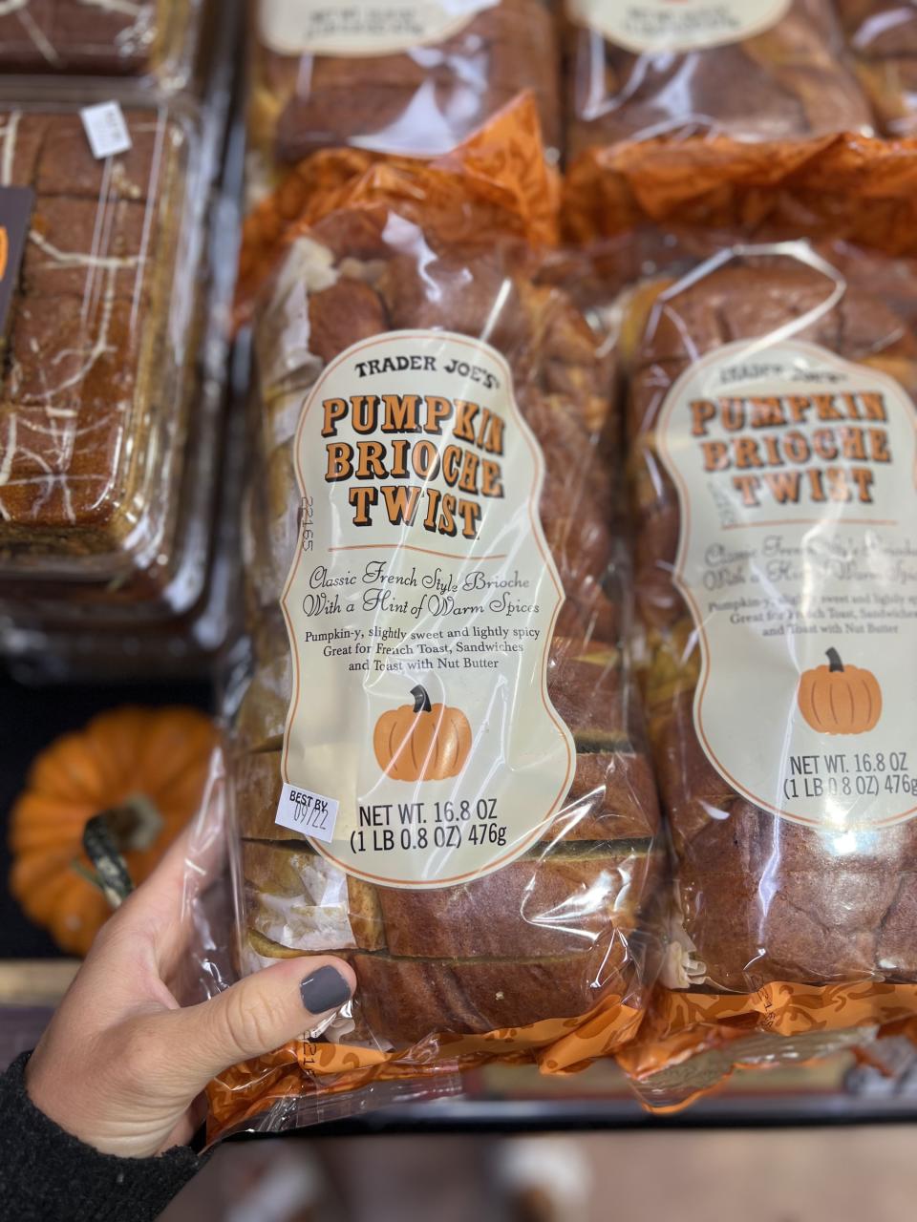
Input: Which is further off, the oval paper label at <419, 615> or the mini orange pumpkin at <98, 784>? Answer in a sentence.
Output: Measured from the camera, the farther of the oval paper label at <419, 615> and the mini orange pumpkin at <98, 784> is the mini orange pumpkin.
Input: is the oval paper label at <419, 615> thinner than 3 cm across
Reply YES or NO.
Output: NO.
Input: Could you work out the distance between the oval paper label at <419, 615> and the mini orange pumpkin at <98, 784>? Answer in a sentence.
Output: Taking depth into account, the oval paper label at <419, 615> and the mini orange pumpkin at <98, 784> are 17.6 cm apart.
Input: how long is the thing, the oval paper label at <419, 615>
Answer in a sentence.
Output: The real-world length of the oval paper label at <419, 615> comes to approximately 15.0 cm.
